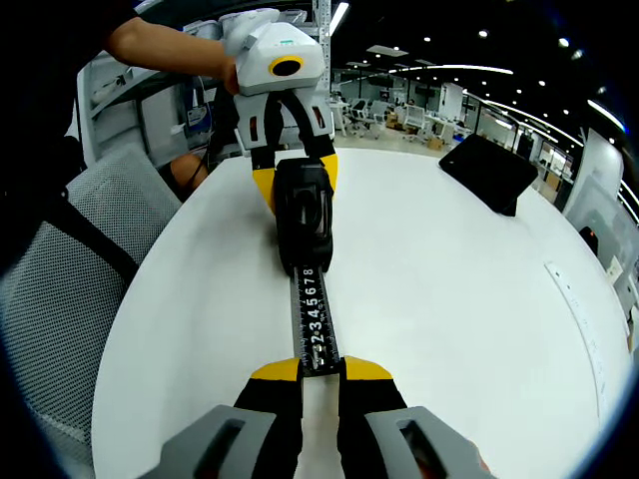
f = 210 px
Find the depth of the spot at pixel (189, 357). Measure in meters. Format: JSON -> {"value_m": 0.125}
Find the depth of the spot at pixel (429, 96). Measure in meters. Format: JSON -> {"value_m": 3.769}
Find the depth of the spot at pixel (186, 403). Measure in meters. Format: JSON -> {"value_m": 0.098}
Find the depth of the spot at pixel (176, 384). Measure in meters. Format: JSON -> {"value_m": 0.107}
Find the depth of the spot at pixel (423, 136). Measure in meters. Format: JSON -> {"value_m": 3.429}
